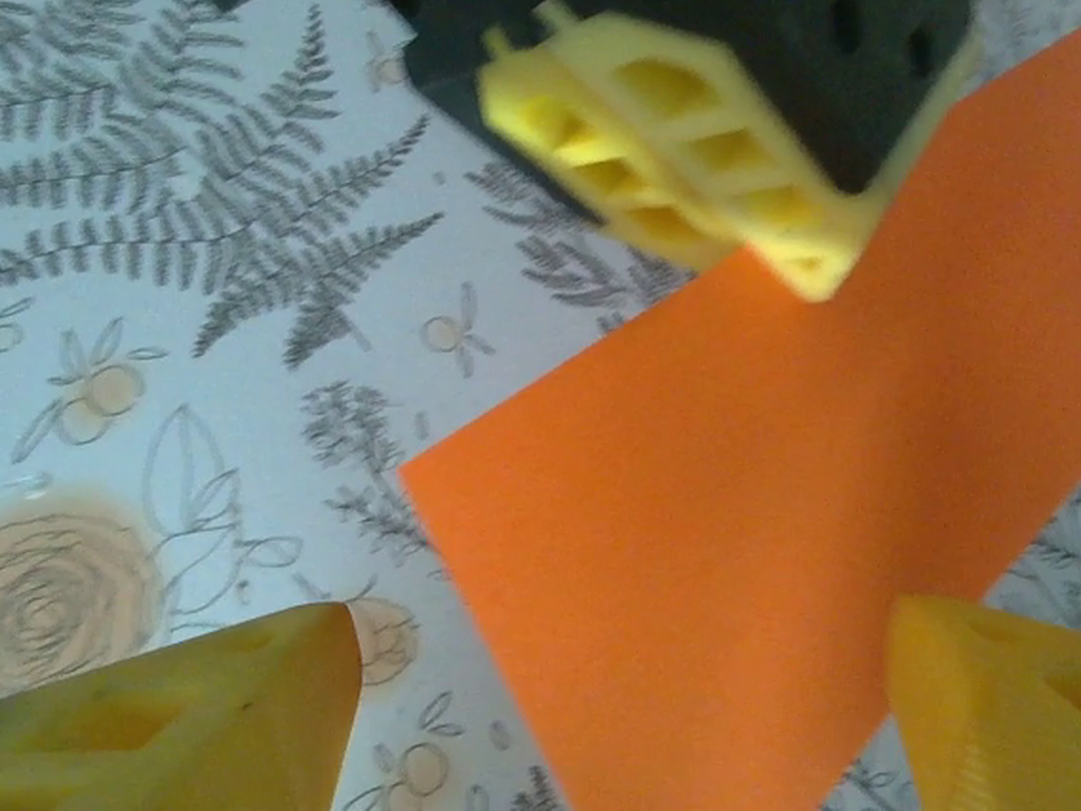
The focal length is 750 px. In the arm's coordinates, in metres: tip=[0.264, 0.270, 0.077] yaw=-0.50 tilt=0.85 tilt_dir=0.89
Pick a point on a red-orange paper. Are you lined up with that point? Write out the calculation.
Red-orange paper: pixel (682, 534)
Where the gripper would land if lowered vertically: (621, 637)
Gap right in the picture ≈ 0.008 m
Gap up in the picture ≈ 0.014 m
Picture right, in the arm's axes = (cos(yaw), sin(yaw)) = (cos(-0.50), sin(-0.50)) = (0.878, -0.479)
Picture up, in the arm's axes = (-sin(yaw), cos(yaw)) = (0.479, 0.878)
Move = gap right * picture right + gap up * picture up = 0.008 * (0.878, -0.479) + 0.014 * (0.479, 0.878) = (0.014, 0.008) m
Target = tip + move = (0.264, 0.270) + (0.014, 0.008) = (0.278, 0.278) m
Distance to move = sqrt(0.014^2 + 0.008^2) = 0.016 m
Lined up (within 0.02 m)? 0.016 < 0.02, so yes
